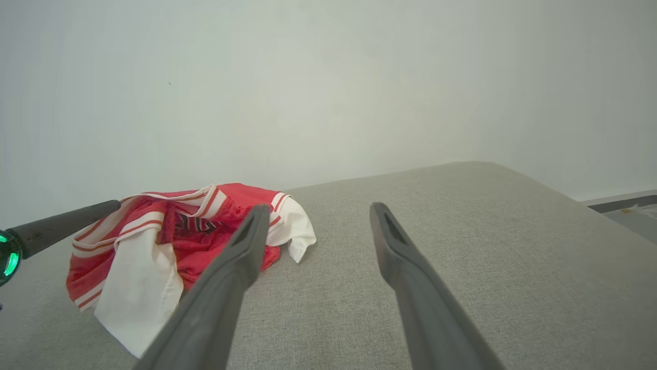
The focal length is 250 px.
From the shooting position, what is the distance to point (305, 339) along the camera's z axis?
21.3cm

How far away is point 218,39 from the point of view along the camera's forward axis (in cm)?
56.8

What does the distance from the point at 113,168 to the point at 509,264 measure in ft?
2.98

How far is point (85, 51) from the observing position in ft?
1.85

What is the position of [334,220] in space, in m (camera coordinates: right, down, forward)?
(0.010, 0.051, 0.360)

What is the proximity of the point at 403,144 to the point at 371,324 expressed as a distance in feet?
1.79

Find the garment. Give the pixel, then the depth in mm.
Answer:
(174, 231), 268 mm

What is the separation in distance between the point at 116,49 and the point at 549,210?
0.90m

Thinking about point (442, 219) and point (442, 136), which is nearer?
point (442, 219)

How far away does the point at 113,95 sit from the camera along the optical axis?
60.8 centimetres

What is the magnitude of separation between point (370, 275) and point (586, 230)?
262mm

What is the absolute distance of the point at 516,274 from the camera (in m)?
0.24

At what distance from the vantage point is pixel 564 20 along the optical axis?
1.830 ft

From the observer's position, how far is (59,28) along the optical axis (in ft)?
1.78

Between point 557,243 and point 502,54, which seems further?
point 502,54

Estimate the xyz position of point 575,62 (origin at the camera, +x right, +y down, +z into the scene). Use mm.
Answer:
(624, -307, 598)

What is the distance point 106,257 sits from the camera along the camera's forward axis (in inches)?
9.67
